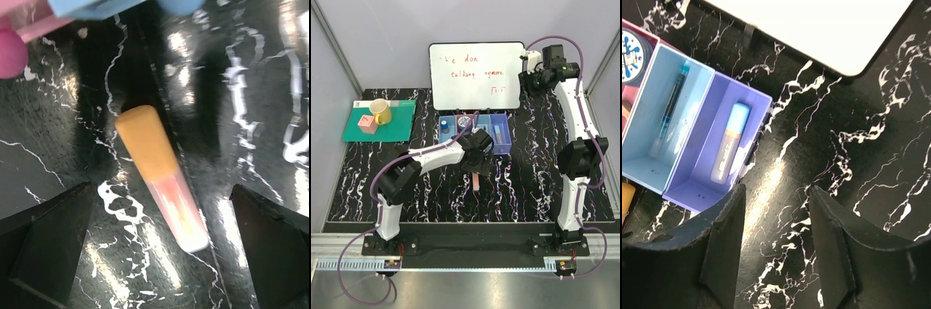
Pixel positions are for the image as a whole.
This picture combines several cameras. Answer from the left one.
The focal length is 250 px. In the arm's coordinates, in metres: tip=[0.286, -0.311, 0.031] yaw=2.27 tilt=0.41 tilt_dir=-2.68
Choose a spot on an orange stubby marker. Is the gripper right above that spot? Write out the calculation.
Orange stubby marker: at (160, 178)
Spot straight below the gripper: (162, 184)
Gap right in the picture ≈ -0.001 m
Gap up in the picture ≈ 0.005 m
Picture right, in the arm's axes = (cos(yaw), sin(yaw)) = (cos(2.27), sin(2.27)) = (-0.644, 0.765)
Picture up, in the arm's axes = (-sin(yaw), cos(yaw)) = (-0.765, -0.644)
Move = gap right × picture right + gap up × picture up = -0.001 × (-0.644, 0.765) + 0.005 × (-0.765, -0.644) = (-0.003, -0.004) m
Target = tip + move = (0.286, -0.311) + (-0.003, -0.004) = (0.283, -0.315) m
Length of the move = √((-0.003)² + (-0.004)²) = 0.005 m
Lined up (within 0.02 m)? 0.005 < 0.02, so yes
